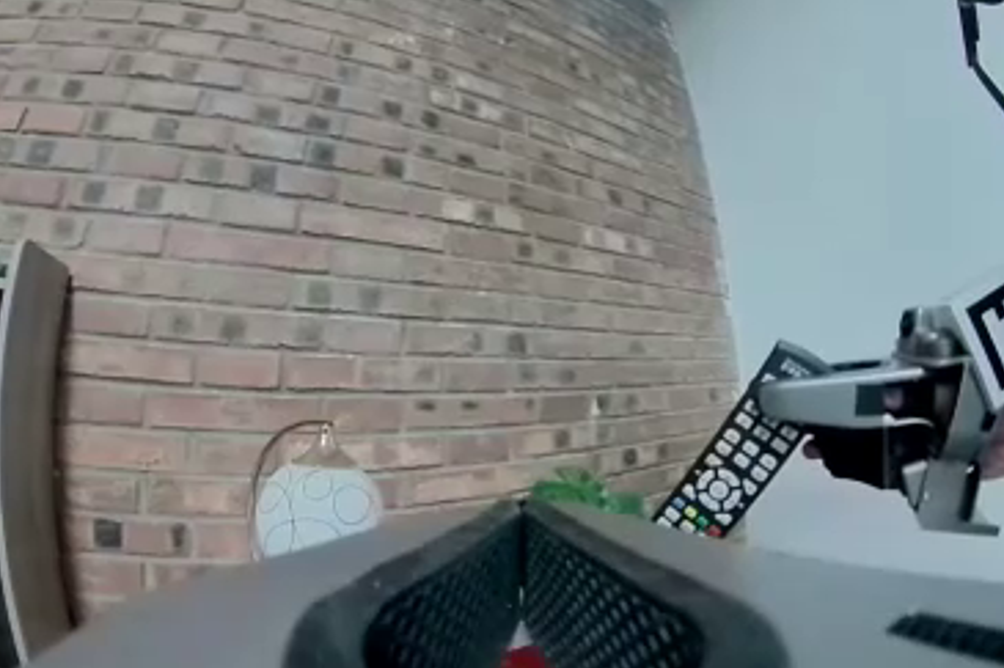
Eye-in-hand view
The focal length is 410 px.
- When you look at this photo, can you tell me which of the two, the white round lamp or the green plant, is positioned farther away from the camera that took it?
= green plant
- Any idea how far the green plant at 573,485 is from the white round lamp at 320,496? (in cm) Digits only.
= 38
